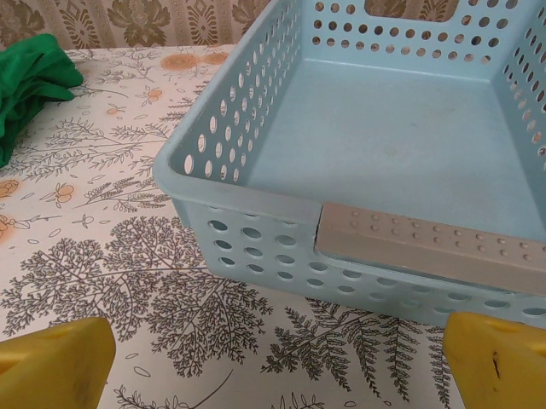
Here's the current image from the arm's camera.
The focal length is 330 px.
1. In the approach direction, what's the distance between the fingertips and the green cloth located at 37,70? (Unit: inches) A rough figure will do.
Close to 9 in.
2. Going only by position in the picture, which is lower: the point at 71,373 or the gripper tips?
In the picture, the point at 71,373 appears lower than the gripper tips.
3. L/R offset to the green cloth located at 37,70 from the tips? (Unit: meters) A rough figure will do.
Roughly 0.19 m to the left for the green cloth located at 37,70.
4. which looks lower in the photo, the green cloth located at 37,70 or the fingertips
In the photo, the fingertips appear lower than the green cloth located at 37,70.
